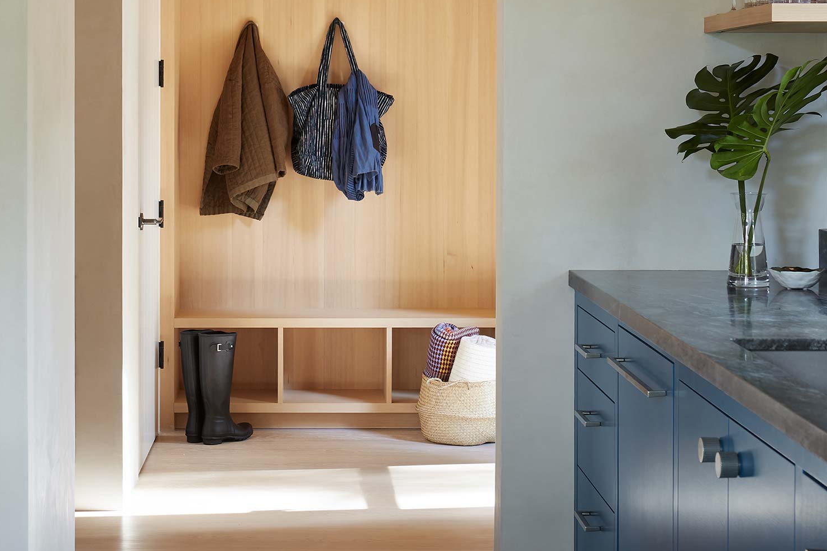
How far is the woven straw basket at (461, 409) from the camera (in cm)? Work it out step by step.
Opposite edges: (417, 409), (495, 409)
Real size ≈ 31.0 cm
Size in pixels = 495 - 417 = 78 px
Focal length ≈ 1120 px
Depth = focal length · real size / size in pixels = 1120 · 31.0 / 78 = 445.1 cm
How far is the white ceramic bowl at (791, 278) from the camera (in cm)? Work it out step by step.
Opposite edges: (768, 272), (821, 272)
Real size ≈ 11.3 cm
Size in pixels = 821 - 768 = 53 px
Depth = focal length · real size / size in pixels = 1120 · 11.3 / 53 = 238.8 cm
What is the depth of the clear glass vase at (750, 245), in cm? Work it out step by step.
Opposite edges: (749, 209), (749, 290)
Real size ≈ 17.6 cm
Size in pixels = 290 - 209 = 81 px
Depth = focal length · real size / size in pixels = 1120 · 17.6 / 81 = 243.4 cm
